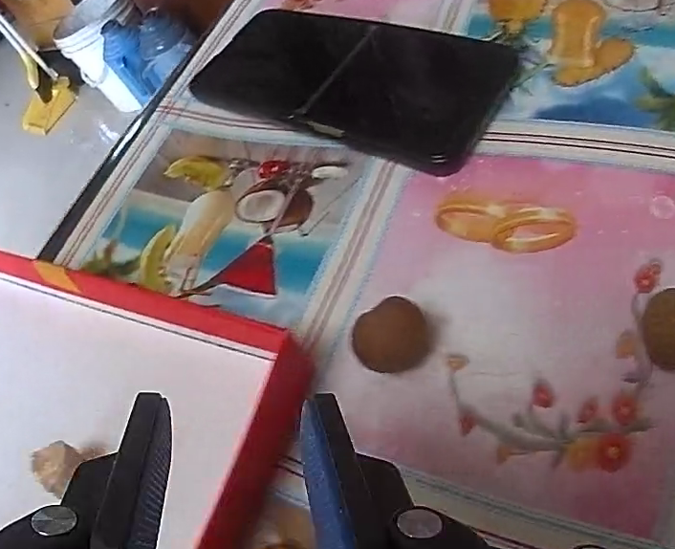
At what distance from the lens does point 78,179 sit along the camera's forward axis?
1784 millimetres

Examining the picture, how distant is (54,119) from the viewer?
2063mm

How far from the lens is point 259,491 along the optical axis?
18.3 centimetres

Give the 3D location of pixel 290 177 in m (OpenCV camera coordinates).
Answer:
(-0.021, -0.045, 0.270)

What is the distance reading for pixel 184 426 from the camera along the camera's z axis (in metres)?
0.206

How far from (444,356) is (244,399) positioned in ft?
0.236

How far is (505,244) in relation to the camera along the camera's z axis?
208 millimetres

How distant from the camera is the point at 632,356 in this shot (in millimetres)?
170

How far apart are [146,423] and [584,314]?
0.468 ft

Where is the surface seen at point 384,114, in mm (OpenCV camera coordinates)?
(22, -70, 252)

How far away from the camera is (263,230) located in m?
0.257

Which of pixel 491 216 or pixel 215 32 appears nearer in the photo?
pixel 491 216

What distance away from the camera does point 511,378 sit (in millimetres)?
182

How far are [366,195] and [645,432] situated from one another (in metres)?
0.145

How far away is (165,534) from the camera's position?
184mm

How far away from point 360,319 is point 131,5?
1.783 meters

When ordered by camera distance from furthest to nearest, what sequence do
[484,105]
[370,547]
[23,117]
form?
[23,117] > [484,105] > [370,547]

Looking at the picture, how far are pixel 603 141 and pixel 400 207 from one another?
0.089m

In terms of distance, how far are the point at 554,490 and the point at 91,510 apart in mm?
131

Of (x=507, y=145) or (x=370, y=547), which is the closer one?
(x=370, y=547)

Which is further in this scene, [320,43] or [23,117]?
[23,117]

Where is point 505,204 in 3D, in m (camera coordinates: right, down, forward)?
(0.064, -0.026, 0.217)

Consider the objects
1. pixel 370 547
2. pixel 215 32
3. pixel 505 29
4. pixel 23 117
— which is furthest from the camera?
pixel 23 117
